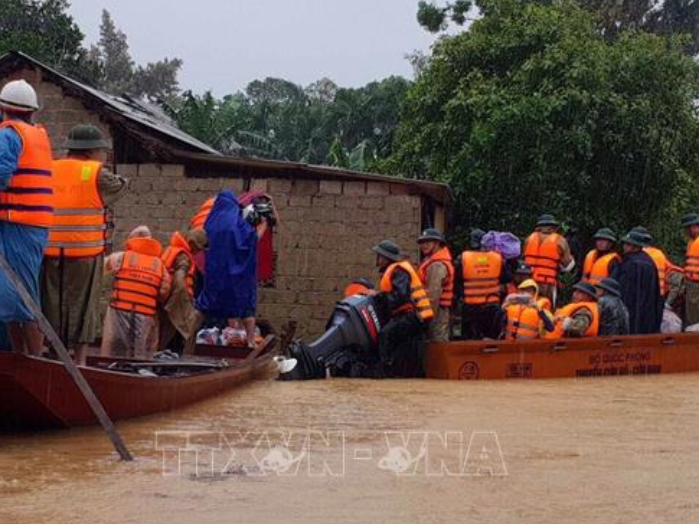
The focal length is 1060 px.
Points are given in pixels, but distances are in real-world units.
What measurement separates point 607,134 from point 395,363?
7848mm

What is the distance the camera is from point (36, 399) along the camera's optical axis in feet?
17.6

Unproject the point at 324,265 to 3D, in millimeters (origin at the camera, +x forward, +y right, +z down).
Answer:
(13403, -311, 46)

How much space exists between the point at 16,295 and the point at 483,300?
21.0 feet

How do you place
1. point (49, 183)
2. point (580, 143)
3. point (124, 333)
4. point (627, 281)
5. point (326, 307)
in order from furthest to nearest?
point (580, 143), point (326, 307), point (627, 281), point (124, 333), point (49, 183)

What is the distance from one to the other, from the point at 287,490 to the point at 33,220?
2.08 metres

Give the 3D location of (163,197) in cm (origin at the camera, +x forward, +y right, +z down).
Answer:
(1369, -241, -83)

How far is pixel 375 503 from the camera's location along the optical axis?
451 cm

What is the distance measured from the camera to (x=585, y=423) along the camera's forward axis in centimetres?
694

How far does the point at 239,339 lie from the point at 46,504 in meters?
5.77

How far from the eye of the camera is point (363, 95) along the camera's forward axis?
29.4 m

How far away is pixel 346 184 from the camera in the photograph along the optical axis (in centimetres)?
1344

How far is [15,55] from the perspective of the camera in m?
13.8

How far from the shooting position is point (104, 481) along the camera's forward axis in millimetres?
4725

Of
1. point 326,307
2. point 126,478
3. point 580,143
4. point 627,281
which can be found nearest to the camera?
point 126,478

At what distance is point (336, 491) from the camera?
4703mm

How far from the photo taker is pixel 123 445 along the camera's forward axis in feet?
17.1

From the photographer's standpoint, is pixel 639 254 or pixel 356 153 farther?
pixel 356 153

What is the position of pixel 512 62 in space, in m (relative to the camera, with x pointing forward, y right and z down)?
(17.51, 2.68, -3.29)

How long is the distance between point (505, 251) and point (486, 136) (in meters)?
4.52

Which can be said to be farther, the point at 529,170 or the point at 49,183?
the point at 529,170

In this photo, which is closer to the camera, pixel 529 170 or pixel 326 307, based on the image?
pixel 326 307

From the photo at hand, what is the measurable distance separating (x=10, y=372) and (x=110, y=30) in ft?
104
